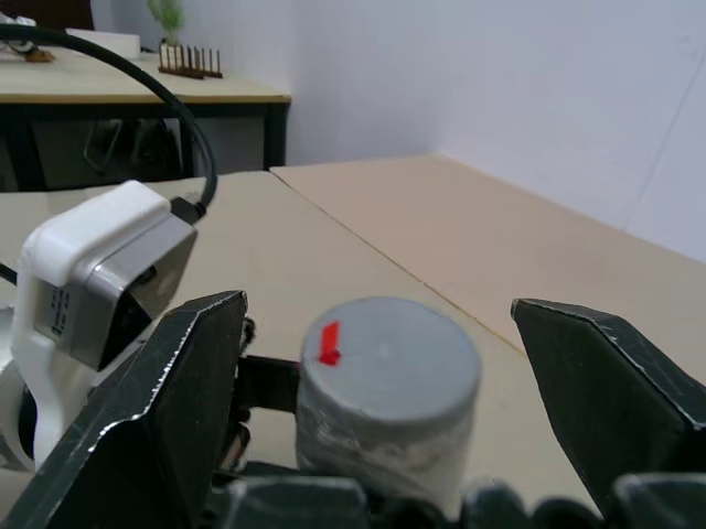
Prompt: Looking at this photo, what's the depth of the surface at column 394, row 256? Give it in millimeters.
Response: 506mm

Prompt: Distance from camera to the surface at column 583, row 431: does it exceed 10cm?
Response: no

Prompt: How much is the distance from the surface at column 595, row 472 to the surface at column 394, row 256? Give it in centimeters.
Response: 43.5cm

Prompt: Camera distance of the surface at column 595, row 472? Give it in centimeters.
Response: 7.3cm

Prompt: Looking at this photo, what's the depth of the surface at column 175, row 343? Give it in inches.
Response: 2.7in

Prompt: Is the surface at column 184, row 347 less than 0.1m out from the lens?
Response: yes

